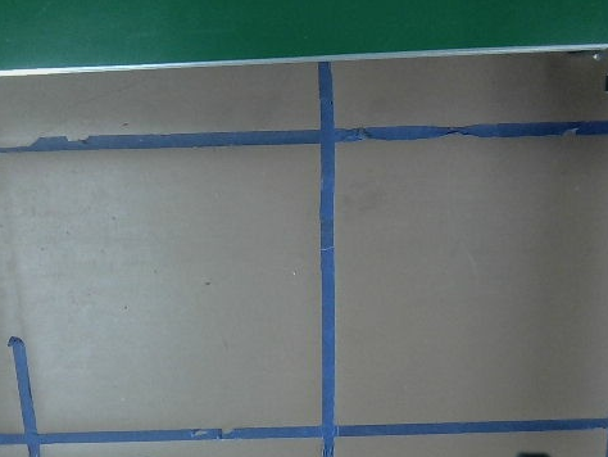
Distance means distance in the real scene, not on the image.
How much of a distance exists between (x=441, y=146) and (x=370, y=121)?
5.6 centimetres

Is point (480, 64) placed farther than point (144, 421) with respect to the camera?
No

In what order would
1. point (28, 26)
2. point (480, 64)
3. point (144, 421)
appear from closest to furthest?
point (28, 26), point (480, 64), point (144, 421)

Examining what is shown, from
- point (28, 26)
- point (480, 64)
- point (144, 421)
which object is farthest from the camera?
point (144, 421)

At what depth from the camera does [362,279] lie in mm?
462

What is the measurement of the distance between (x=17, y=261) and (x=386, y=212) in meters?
0.285

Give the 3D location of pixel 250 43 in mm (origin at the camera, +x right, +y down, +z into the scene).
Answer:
(-31, -109, 356)

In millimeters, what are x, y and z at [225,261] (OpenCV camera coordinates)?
(-61, 25, 456)

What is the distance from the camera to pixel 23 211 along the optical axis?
0.444 m

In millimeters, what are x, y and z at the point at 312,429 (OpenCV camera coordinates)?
(7, 166, 486)

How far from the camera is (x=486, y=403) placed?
48.6cm

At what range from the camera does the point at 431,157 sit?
0.445 meters

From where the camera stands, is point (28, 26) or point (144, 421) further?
point (144, 421)

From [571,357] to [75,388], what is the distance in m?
0.401

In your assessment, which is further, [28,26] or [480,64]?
[480,64]

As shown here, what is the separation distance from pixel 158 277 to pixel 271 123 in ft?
0.479

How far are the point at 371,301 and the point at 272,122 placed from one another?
0.512 ft

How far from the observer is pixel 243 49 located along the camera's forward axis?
35.6cm

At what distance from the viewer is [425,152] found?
0.445 m

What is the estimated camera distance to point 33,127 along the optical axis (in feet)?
1.418

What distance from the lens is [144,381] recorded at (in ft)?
1.556

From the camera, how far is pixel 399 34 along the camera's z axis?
357 mm

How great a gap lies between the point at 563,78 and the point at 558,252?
0.420ft
